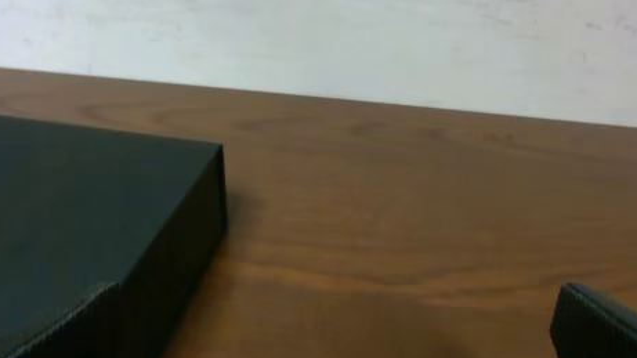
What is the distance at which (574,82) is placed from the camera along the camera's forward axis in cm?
57.1

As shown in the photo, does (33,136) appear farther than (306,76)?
No

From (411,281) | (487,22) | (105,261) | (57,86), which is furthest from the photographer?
(57,86)

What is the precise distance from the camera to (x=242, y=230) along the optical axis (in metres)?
0.375

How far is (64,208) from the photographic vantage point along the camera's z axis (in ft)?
0.862

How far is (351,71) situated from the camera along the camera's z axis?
59.8 centimetres

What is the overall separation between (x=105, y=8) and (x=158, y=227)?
1.522 ft

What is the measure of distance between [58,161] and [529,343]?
0.334 meters

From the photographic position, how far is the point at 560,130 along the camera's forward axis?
568 mm

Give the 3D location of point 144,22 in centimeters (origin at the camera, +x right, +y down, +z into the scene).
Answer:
(-23.1, -20.8, 59.3)

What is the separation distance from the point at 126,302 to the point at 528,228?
0.330m

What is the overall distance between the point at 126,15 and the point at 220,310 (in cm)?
45.6

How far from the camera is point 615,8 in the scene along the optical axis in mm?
515

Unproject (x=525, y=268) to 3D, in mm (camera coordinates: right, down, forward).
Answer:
(165, 71, 352)

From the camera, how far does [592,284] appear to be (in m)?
0.341

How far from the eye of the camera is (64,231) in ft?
0.807

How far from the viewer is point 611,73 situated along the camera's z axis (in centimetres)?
55.8

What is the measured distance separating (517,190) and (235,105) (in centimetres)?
35.1

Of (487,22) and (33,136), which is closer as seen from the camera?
(33,136)

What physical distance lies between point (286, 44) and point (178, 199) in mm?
371

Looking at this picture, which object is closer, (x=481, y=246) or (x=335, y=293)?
(x=335, y=293)

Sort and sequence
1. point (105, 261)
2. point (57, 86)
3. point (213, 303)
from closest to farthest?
point (105, 261), point (213, 303), point (57, 86)

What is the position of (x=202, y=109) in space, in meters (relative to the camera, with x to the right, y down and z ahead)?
(-0.144, -0.086, 0.560)
